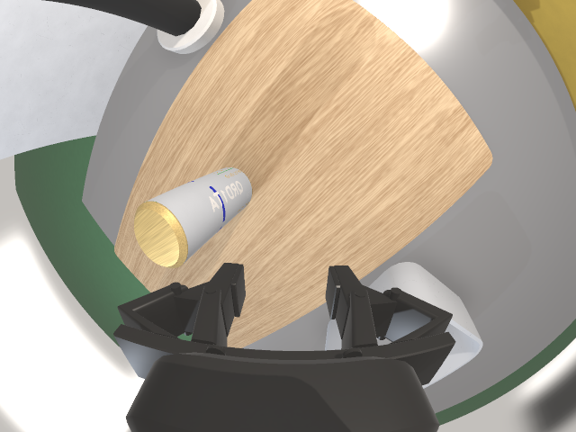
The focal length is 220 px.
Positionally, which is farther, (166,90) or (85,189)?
(85,189)

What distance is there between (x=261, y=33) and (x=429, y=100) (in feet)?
0.625

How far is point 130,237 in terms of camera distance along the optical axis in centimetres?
33.9

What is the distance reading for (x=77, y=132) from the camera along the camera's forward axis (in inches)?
16.20

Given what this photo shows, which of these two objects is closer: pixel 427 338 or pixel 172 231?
pixel 427 338

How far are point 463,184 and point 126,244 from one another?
21.06 inches

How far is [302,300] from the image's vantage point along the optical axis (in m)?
0.300

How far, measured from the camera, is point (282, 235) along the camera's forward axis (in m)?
0.269

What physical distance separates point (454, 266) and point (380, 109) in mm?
221

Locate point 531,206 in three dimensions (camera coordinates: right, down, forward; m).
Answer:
(0.336, -0.013, 0.178)

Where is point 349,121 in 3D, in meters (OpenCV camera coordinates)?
(0.062, -0.094, 0.206)

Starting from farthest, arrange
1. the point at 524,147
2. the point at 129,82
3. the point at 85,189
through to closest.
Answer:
1. the point at 85,189
2. the point at 129,82
3. the point at 524,147

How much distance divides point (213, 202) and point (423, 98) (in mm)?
226

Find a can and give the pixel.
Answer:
(190, 215)

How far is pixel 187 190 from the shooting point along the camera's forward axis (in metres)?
0.160

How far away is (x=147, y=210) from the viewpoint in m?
0.130

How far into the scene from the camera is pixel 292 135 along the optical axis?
223mm

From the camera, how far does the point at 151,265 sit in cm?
35.0
